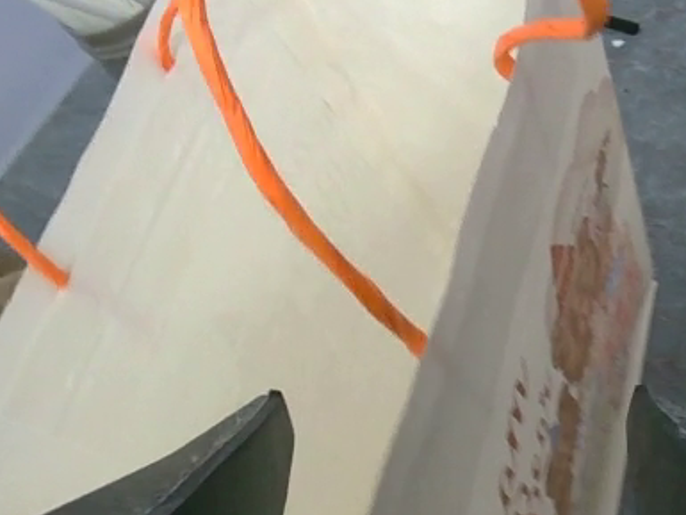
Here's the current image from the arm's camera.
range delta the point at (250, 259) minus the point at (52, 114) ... -18 in.
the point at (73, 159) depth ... 28 in.
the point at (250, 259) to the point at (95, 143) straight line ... 3 in.
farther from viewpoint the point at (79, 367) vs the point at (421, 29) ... The point at (421, 29).
